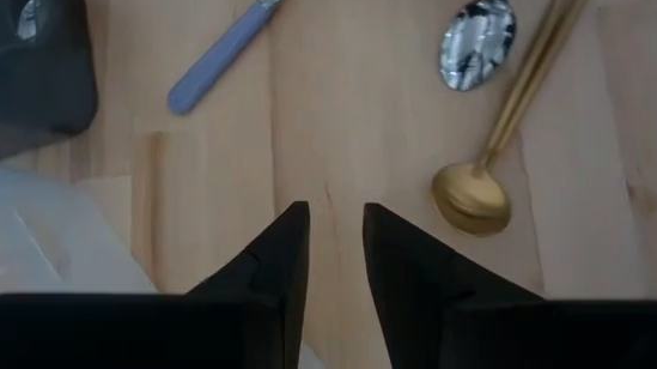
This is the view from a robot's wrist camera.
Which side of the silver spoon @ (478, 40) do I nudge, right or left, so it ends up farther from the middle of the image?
left
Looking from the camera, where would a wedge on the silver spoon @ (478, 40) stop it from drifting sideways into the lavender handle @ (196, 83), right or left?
left
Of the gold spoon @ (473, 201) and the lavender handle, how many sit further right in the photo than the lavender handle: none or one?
one
